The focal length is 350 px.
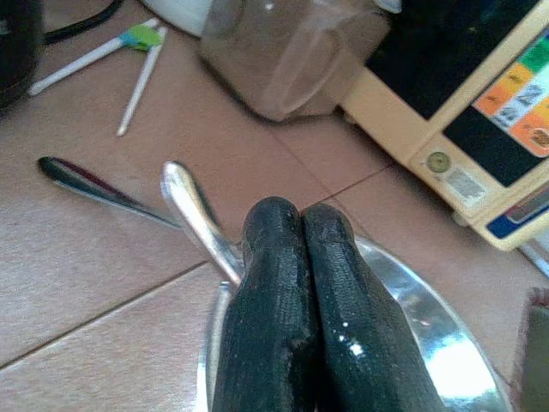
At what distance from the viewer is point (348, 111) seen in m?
0.347

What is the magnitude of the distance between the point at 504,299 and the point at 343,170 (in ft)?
0.609

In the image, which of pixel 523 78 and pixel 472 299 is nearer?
pixel 523 78

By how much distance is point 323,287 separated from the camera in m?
0.065

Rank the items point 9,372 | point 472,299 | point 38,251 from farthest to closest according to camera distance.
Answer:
point 472,299, point 38,251, point 9,372

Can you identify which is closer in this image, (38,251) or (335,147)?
(38,251)

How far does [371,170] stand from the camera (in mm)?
334

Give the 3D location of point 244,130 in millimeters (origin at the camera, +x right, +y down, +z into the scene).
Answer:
(-27, -60, 280)

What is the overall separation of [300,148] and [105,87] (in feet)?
0.516

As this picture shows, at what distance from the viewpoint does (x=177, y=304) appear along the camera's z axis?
165 millimetres

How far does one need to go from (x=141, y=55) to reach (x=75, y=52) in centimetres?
4.9

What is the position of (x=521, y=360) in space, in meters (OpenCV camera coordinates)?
(0.188, 0.119, 0.265)

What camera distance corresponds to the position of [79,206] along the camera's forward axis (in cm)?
17.3

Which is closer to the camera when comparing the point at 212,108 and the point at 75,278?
the point at 75,278

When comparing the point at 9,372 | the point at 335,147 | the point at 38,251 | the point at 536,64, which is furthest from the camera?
the point at 335,147

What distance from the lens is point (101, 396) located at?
0.130m

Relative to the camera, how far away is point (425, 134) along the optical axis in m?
0.307

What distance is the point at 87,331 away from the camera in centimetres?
14.0

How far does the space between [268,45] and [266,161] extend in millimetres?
86

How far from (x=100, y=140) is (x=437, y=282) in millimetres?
267

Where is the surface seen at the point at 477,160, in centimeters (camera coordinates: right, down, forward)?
(16.8, -3.8, 29.0)

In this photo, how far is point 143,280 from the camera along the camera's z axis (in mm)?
165

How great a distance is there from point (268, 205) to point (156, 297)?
9.9 centimetres
